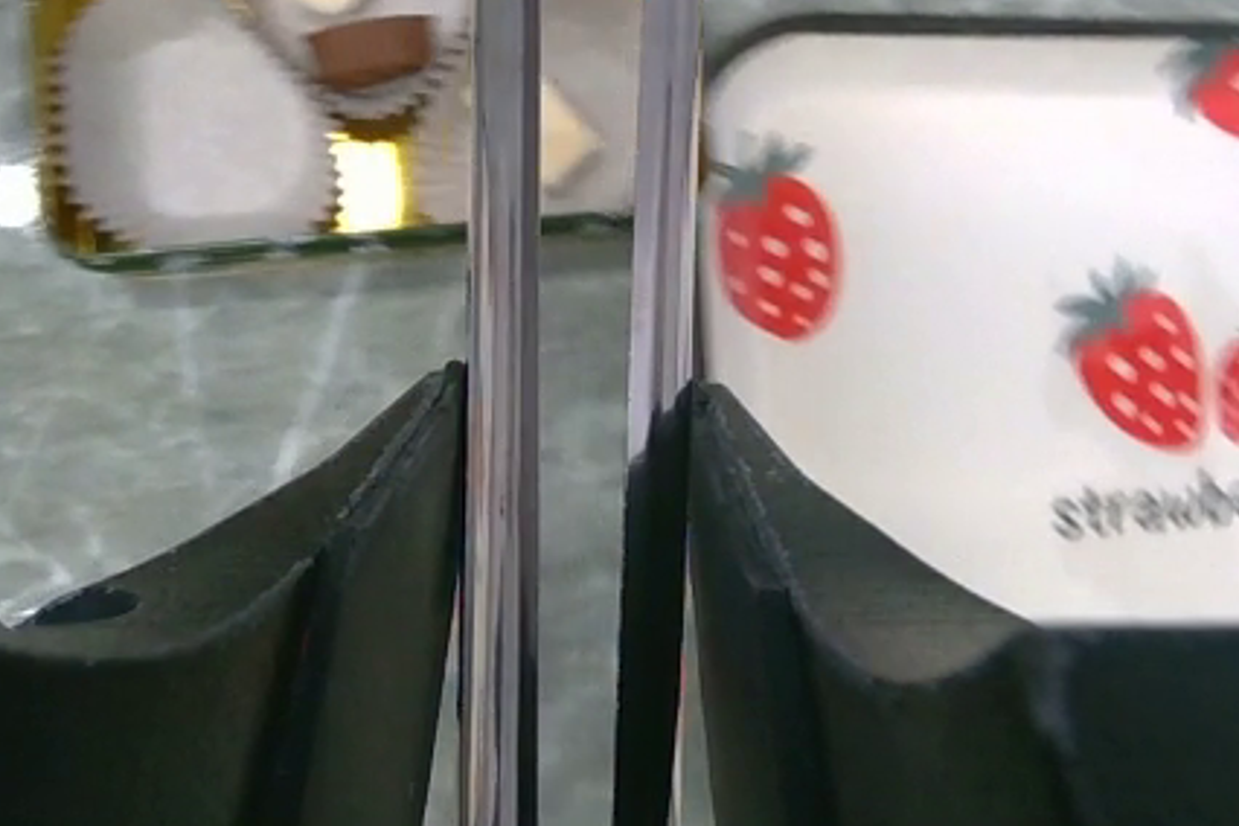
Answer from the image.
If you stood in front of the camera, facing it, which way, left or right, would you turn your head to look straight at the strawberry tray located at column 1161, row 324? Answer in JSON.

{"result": "left"}

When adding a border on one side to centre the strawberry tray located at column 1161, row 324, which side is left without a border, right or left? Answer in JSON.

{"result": "left"}

